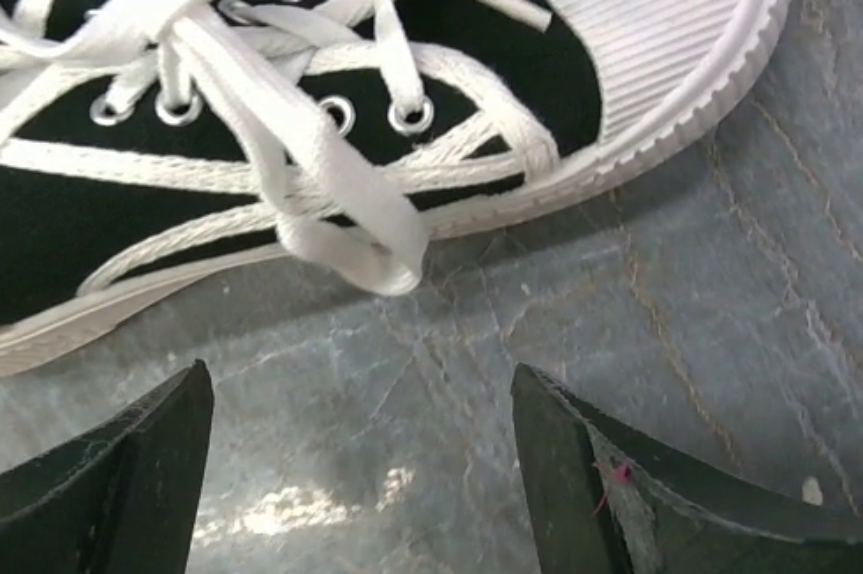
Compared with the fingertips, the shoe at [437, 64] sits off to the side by 1.5 centimetres right.
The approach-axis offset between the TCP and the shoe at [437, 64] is 3.9 centimetres.
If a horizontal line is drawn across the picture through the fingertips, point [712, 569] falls below it.
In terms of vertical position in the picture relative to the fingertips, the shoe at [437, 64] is further up.
